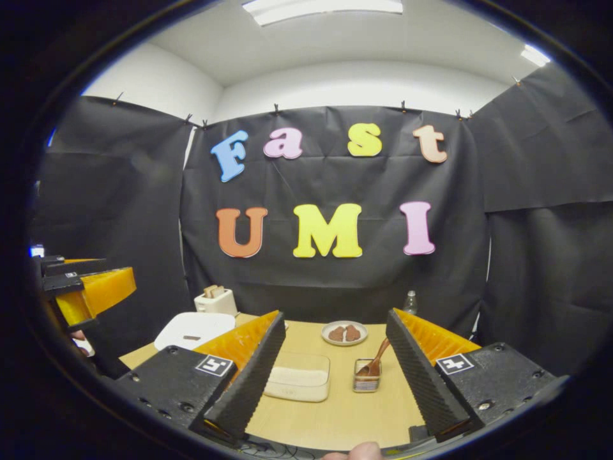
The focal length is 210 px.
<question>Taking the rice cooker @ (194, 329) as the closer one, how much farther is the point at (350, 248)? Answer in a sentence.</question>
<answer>Depth-wise, the point at (350, 248) exceeds the rice cooker @ (194, 329) by 20.6 inches.</answer>
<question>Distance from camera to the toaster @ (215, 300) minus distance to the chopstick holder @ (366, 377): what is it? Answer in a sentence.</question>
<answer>The extra depth of the toaster @ (215, 300) over the chopstick holder @ (366, 377) is 16.4 inches.</answer>
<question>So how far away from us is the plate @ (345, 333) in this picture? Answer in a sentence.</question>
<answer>The plate @ (345, 333) is at a depth of 30.0 inches.</answer>
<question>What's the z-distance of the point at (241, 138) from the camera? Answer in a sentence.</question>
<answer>The point at (241, 138) sits 45.4 inches from the camera.</answer>
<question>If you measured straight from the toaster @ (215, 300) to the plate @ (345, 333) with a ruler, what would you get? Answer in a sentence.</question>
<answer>The estimated distance from the plate @ (345, 333) to the toaster @ (215, 300) is 23.5 inches.</answer>
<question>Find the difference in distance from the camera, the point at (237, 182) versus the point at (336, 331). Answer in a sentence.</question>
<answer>Taking the point at (336, 331) as the reference, the point at (237, 182) is farther away by 14.3 inches.</answer>
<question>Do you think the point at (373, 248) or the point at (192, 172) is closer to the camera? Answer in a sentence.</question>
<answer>Between the point at (373, 248) and the point at (192, 172), the lens is nearest to the point at (373, 248).</answer>
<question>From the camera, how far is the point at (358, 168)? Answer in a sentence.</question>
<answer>The distance from the camera to the point at (358, 168) is 42.4 inches.</answer>
